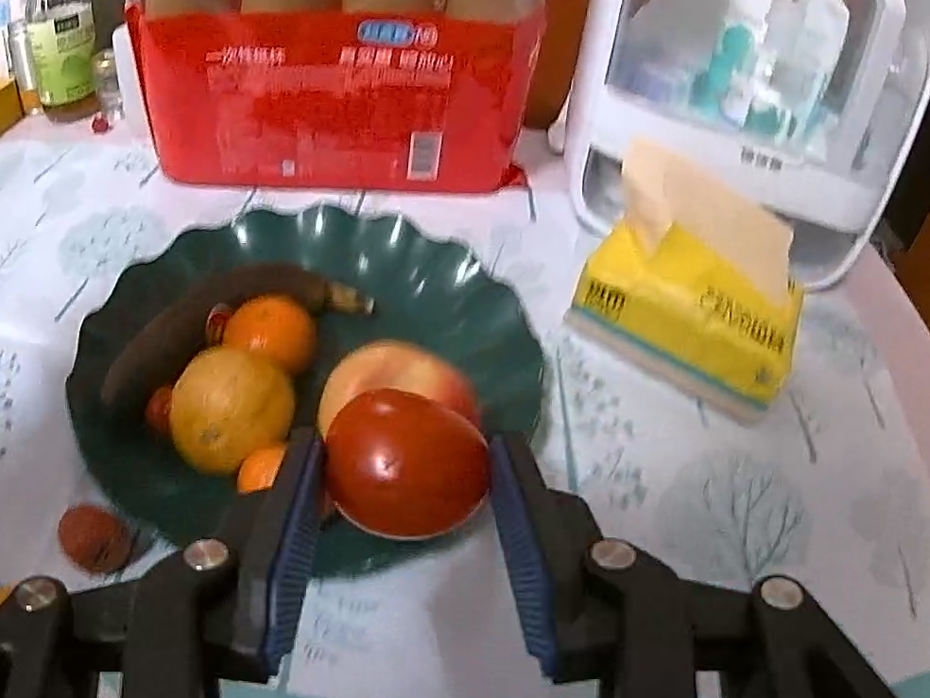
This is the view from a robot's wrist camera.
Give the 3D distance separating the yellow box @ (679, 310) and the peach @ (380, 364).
around 171 millimeters
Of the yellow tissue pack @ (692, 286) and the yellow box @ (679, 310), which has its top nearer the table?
the yellow box
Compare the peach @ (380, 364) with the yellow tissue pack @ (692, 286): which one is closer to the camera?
the peach
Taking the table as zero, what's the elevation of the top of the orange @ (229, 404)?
around 58 millimeters
